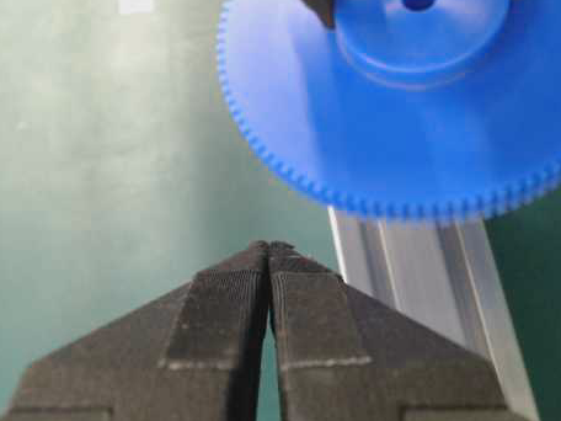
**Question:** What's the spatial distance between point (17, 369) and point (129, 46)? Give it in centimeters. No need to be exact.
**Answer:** About 17 cm.

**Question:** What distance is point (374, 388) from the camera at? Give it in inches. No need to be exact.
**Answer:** About 3 in.

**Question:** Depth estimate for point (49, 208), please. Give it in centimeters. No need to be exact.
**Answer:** About 38 cm.

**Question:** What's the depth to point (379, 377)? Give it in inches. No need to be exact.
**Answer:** About 3 in.

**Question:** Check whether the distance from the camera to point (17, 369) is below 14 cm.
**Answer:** No.

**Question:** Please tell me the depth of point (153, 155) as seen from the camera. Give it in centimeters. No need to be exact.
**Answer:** About 38 cm.

